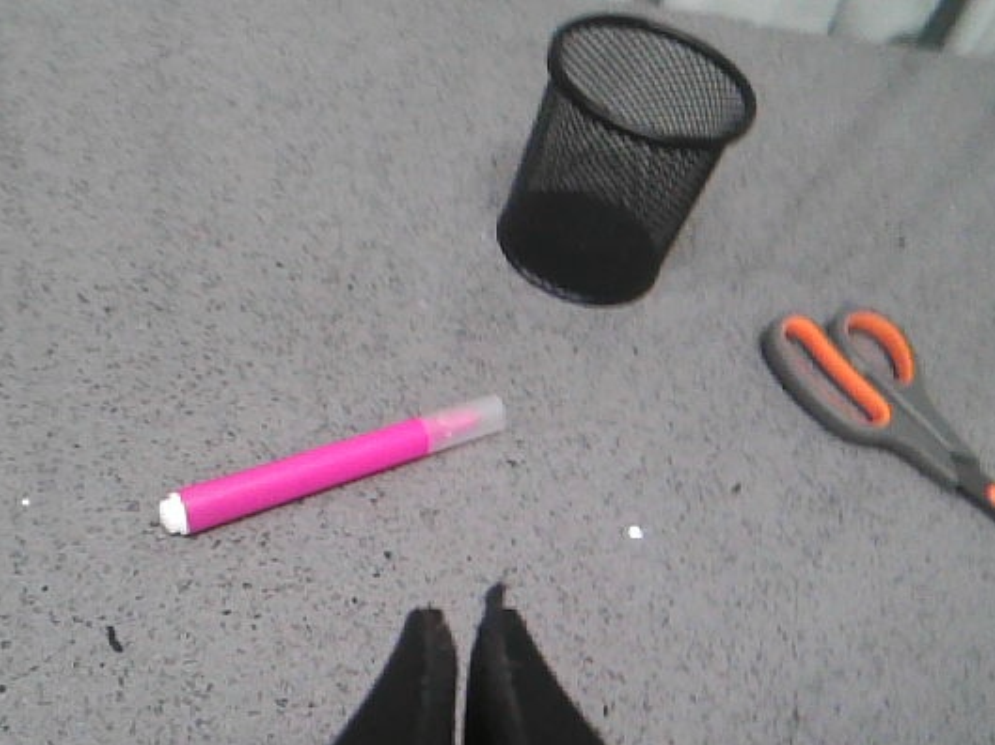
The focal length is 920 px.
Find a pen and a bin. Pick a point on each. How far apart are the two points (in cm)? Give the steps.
Pen: pixel (331, 467), depth ≈ 32.5 cm
Bin: pixel (621, 157), depth ≈ 36.1 cm
Gap in the image plane ≈ 16.0 cm
Depth gap = 36.1 − 32.5 = 3.6 cm
Distance = √(gap in the image plane² + depth gap²) = √(16.0² + 3.6²) = 16.4 cm
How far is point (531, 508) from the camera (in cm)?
34.9
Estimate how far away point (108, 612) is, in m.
0.288
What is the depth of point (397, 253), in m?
0.415
